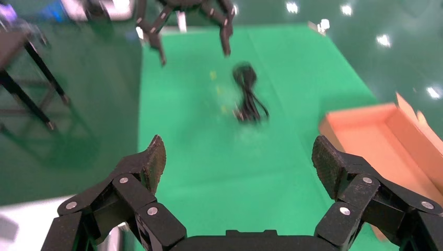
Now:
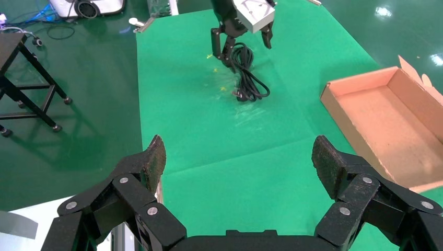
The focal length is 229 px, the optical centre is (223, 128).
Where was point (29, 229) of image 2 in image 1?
[9, 231]
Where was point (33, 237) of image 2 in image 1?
[13, 239]
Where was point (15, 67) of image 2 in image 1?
[17, 61]
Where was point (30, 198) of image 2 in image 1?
[13, 196]
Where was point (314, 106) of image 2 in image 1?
[311, 134]
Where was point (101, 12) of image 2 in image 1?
[110, 15]
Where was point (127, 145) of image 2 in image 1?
[120, 150]
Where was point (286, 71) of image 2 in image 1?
[286, 96]
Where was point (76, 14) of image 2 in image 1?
[84, 15]
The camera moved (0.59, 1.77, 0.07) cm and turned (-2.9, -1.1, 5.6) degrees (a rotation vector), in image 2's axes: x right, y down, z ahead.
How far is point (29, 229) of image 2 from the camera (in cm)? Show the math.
Match in image 1: (9, 231)
Lens distortion: small
Corrected for the turn = (9, 231) rotated by (2.9, 1.1, -5.6) degrees = (32, 235)
Parallax in y = 235 - 229 = 6 px, too small to triangulate
Depth by eye ≈ 75.4 cm
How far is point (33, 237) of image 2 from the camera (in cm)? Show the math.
Match in image 1: (13, 239)
Lens distortion: small
Corrected for the turn = (13, 239) rotated by (2.9, 1.1, -5.6) degrees = (37, 242)
Parallax in y = 242 - 237 = 5 px, too small to triangulate
Depth by eye ≈ 76.7 cm
